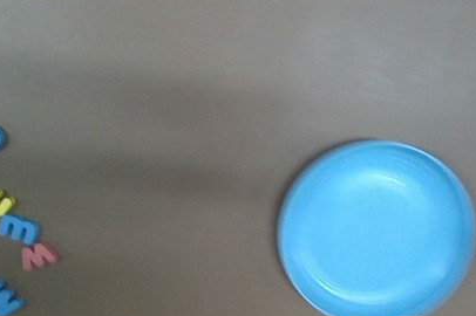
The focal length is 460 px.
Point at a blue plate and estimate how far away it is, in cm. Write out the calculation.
Pixel: (378, 220)
Endpoints: (278, 234), (475, 234)
Apparent span = 475 - 278 = 197 px
Physical span ~ 19.9 cm
Depth = focal length * physical span / apparent span = 460 * 19.9 / 197 = 46.5 cm
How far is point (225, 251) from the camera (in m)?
0.481
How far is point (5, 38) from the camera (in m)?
0.437
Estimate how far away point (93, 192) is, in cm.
46.6
